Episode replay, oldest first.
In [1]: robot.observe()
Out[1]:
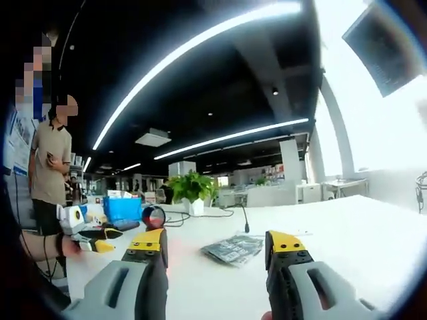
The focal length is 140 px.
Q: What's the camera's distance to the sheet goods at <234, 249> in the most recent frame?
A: Somewhere near 0.34 meters.
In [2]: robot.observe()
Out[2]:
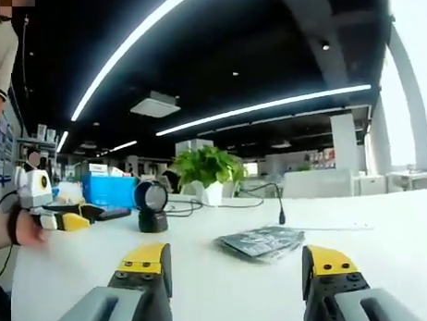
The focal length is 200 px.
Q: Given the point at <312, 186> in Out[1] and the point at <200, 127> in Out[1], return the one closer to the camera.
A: The point at <312, 186> in Out[1] is closer.
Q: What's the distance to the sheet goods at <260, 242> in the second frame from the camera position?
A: Around 0.34 meters.
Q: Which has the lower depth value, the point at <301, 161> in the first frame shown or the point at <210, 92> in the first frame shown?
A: The point at <210, 92> in the first frame shown, by the look of it.
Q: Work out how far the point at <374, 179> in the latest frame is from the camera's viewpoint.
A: Estimated at 2.02 meters.
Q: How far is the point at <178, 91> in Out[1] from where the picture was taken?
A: 2.40 meters or so.
